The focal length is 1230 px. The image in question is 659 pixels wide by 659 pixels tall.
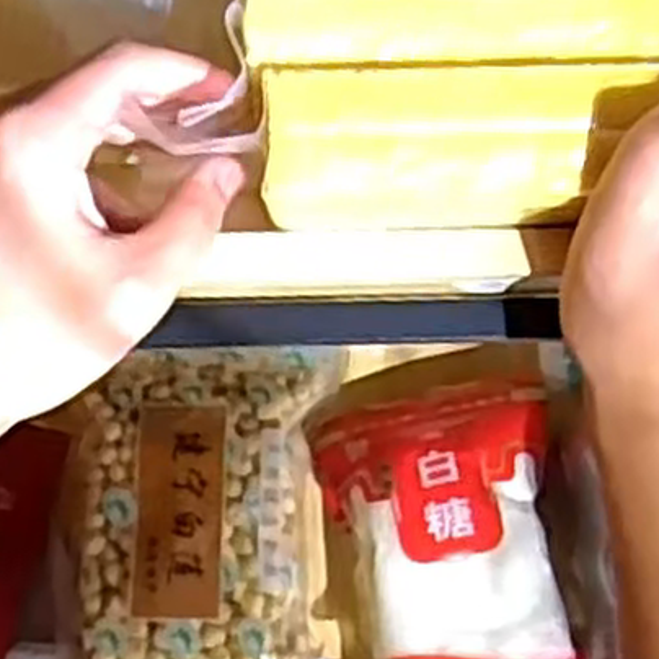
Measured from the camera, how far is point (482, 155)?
0.36 meters

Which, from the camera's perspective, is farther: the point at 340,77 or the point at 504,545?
the point at 504,545

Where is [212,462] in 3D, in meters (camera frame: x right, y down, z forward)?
(-0.060, 0.069, 0.641)

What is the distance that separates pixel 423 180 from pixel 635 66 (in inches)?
2.80

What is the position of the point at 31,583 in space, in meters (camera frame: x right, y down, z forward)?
(-0.187, 0.159, 0.778)

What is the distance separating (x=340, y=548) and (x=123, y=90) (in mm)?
461

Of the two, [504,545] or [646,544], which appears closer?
[646,544]

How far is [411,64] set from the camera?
0.36 m

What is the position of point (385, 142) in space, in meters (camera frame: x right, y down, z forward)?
(0.016, -0.054, 0.355)

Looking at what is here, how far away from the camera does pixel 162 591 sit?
0.62m

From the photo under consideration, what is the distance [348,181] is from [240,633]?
13.09 inches

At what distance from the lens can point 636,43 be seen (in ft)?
1.19

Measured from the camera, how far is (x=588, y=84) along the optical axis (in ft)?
1.18

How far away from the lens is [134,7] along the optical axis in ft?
1.37

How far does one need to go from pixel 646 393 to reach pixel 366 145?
0.11 meters

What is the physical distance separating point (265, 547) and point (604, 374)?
298 mm

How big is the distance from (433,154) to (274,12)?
0.06m

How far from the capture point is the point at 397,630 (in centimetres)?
68.3

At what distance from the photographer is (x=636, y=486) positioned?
0.37 metres

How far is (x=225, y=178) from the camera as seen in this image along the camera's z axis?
1.255 ft
